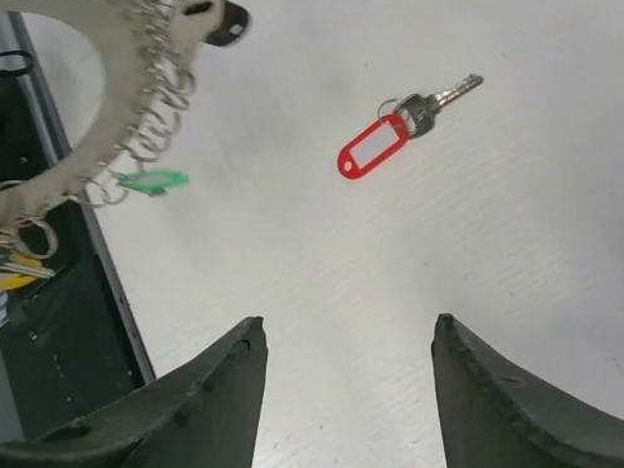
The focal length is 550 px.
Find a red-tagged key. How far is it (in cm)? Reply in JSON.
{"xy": [384, 137], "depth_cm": 32.0}
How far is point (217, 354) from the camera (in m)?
0.11
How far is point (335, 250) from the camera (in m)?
0.33
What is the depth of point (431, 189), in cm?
30.7
